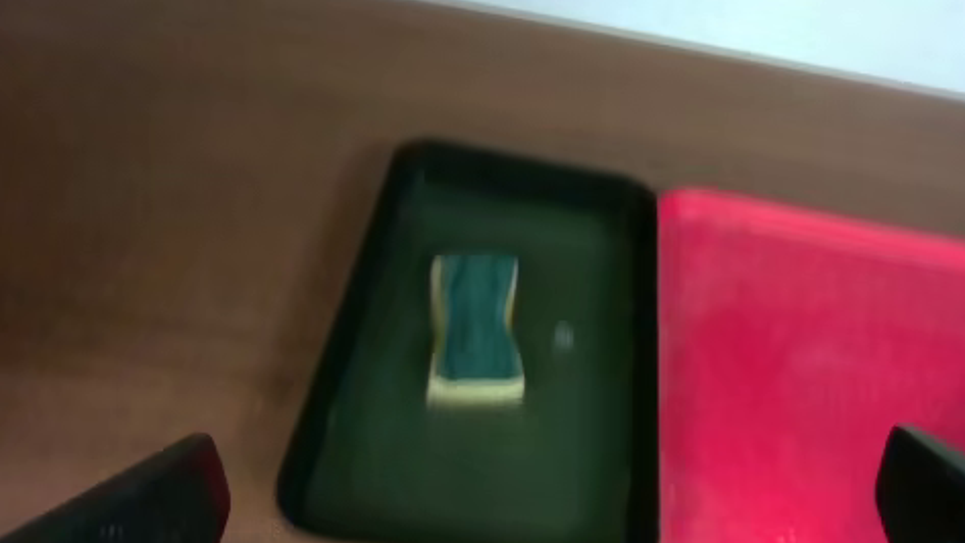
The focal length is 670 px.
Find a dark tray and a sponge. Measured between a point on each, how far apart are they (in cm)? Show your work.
Dark tray: pixel (517, 484), depth ≈ 36.5 cm
Sponge: pixel (476, 374), depth ≈ 37.2 cm
Offset across the image ≈ 6.4 cm
Depth offset = 37.2 − 36.5 = 0.7 cm
Straight-line distance = √(offset across the image² + depth offset²) = √(6.4² + 0.7²) = 6.4 cm
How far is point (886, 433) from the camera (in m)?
0.429
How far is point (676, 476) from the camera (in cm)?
38.6
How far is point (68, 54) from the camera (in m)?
0.513
